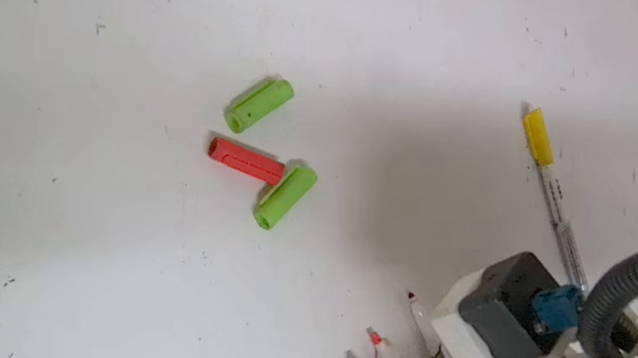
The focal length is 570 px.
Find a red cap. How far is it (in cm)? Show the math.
Pixel: (246, 159)
Endpoints: (209, 143), (283, 176)
Size in the image = sqrt((283 - 209)^2 + (176 - 143)^2) = 81 px
Physical size: about 4.2 cm
Depth = focal length * physical size / size in the image = 570 * 4.2 / 81 = 29.6 cm
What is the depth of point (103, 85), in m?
0.260
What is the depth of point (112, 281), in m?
0.247
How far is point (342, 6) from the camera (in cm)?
35.3
